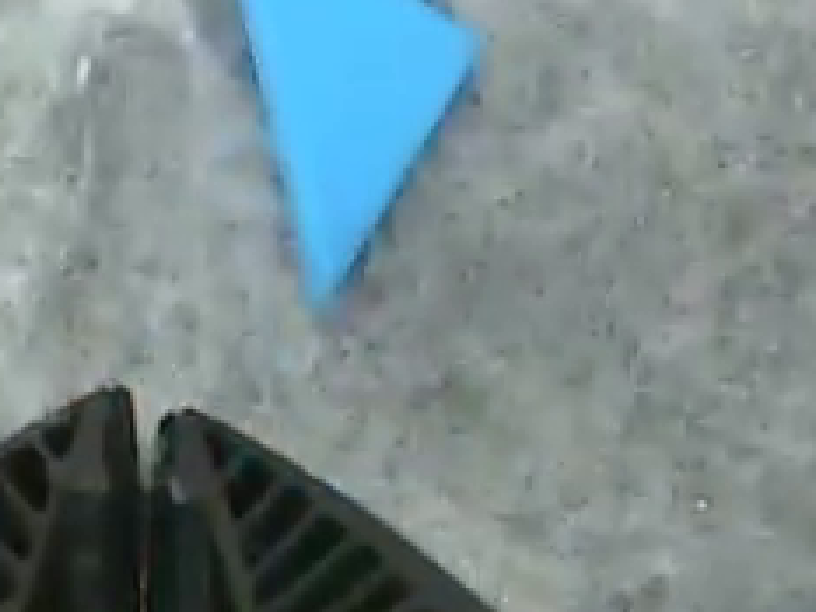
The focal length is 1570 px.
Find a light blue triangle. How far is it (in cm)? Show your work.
Location: (362, 64)
Opposite edges: (264, 98), (479, 49)
Apparent size = √((479 - 264)² + (98 - 49)²) = 221 px
Physical size ≈ 2.5 cm
Depth = focal length × physical size / apparent size = 1570 × 2.5 / 221 = 17.8 cm
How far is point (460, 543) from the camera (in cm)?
18.0
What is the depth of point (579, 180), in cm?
18.3
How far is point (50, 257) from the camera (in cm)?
17.9
